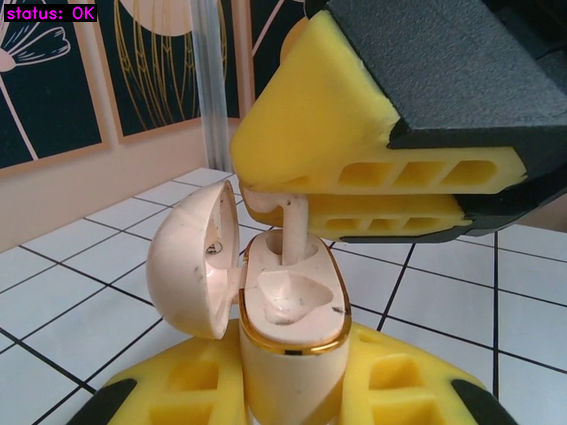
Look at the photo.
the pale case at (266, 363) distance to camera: 6.2cm
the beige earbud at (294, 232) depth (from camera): 8.6cm
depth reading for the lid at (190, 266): 6.1cm
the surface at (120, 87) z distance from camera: 59.9cm
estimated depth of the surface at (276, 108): 7.8cm
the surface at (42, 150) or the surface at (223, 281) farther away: the surface at (42, 150)
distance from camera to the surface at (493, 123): 6.2cm
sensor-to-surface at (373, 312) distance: 36.1cm
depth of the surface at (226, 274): 8.2cm
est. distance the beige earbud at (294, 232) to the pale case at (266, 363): 3.3cm
